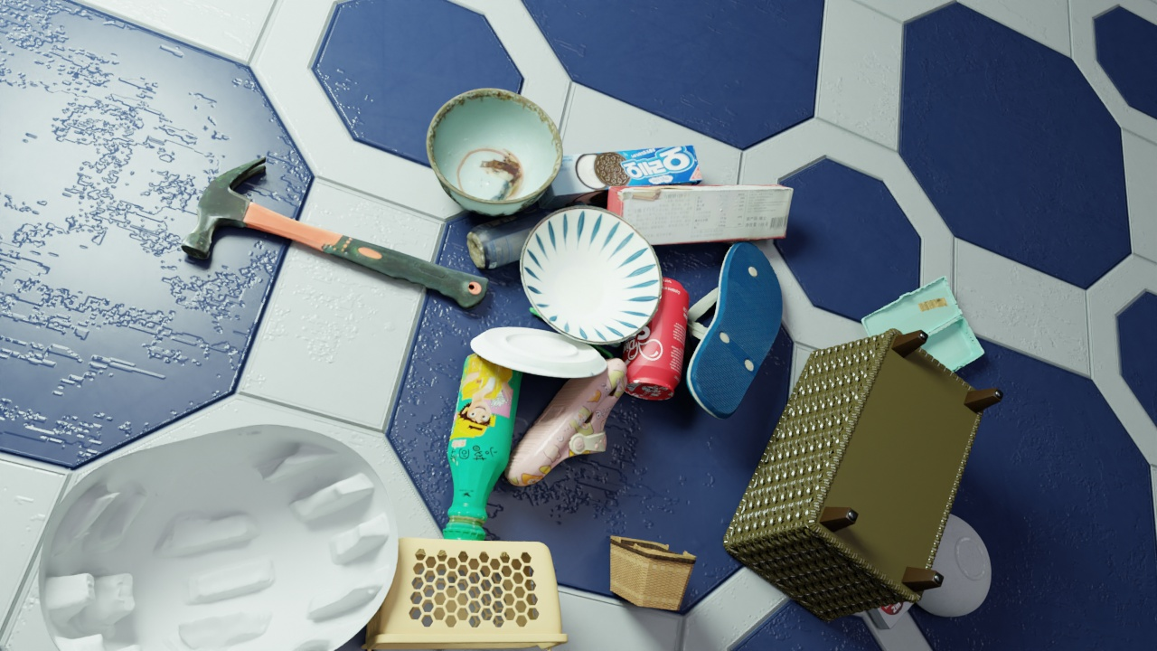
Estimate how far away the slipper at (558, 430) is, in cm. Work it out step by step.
Edges: (621, 359), (520, 486)
Actual span parallel to the image plane ≈ 18.7 cm
Span in pixels = sqrt((621 - 520)^2 + (486 - 359)^2) = 162 px
Focal length ≈ 830 px
Depth = focal length * actual span / span in pixels = 830 * 18.7 / 162 = 95.8 cm
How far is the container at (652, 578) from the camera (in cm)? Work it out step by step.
Edges: (609, 567), (689, 580)
Actual span parallel to the image plane ≈ 9.0 cm
Span in pixels = sqrt((689 - 609)^2 + (580 - 567)^2) = 81 px
Depth = focal length * actual span / span in pixels = 830 * 9.0 / 81 = 92.2 cm
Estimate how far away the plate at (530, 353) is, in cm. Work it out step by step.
Edges: (470, 342), (607, 363)
Actual span parallel to the image plane ≈ 15.7 cm
Span in pixels = sqrt((607 - 470)^2 + (363 - 342)^2) = 139 px
Depth = focal length * actual span / span in pixels = 830 * 15.7 / 139 = 93.7 cm
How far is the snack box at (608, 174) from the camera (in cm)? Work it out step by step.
Edges: (540, 199), (700, 170)
Actual span parallel to the image plane ≈ 21.5 cm
Span in pixels = sqrt((700 - 540)^2 + (199 - 170)^2) = 163 px
Depth = focal length * actual span / span in pixels = 830 * 21.5 / 163 = 109.5 cm
